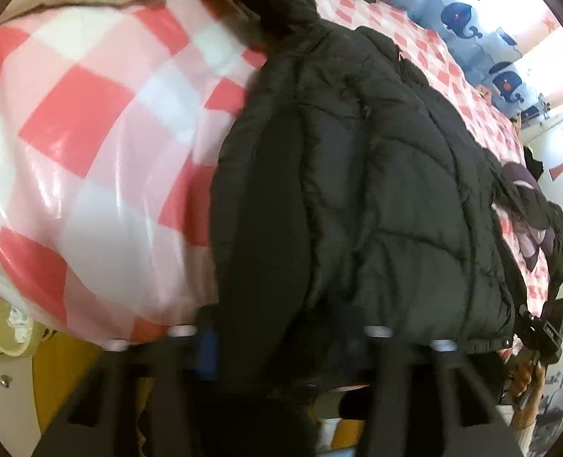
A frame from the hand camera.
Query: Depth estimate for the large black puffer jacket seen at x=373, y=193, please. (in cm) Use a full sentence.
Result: From the lens, the large black puffer jacket seen at x=373, y=193 is about 17.8cm away.
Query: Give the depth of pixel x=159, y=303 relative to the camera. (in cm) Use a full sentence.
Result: Pixel x=159, y=303 is at a depth of 12.5cm.
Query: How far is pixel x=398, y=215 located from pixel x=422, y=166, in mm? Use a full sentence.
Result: The Euclidean distance from pixel x=398, y=215 to pixel x=422, y=166 measures 69mm.
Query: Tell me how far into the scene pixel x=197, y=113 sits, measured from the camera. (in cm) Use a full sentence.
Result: Along the camera's viewing axis, pixel x=197, y=113 is 16.2cm out.
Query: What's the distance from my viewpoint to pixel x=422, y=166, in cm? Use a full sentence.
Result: The camera sees pixel x=422, y=166 at a depth of 20.0cm.
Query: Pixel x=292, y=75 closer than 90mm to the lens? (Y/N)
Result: N
